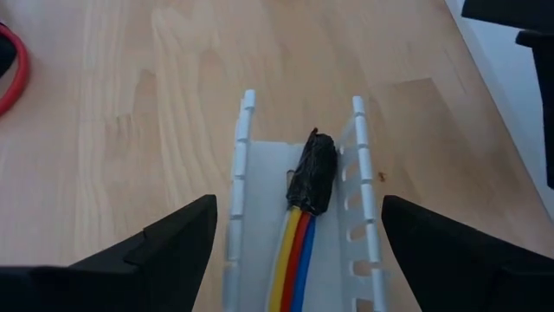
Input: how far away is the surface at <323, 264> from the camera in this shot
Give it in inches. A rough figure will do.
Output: 5 inches.
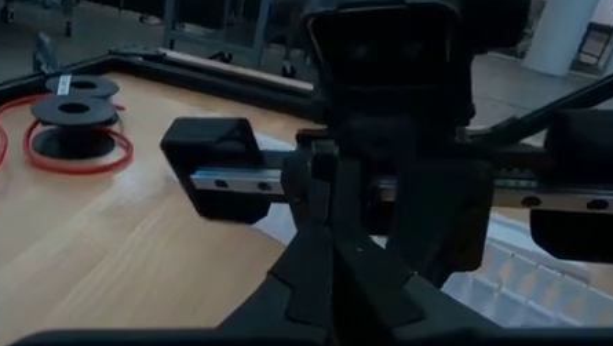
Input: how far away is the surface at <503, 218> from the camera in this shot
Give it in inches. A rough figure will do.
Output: 17 inches.
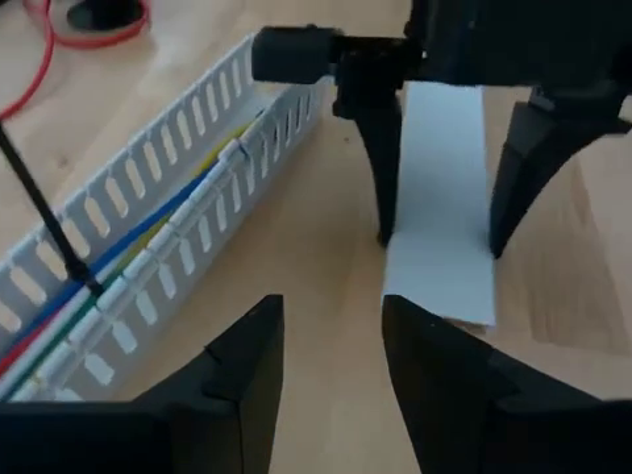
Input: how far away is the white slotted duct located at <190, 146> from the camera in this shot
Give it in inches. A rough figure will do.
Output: 10 inches.
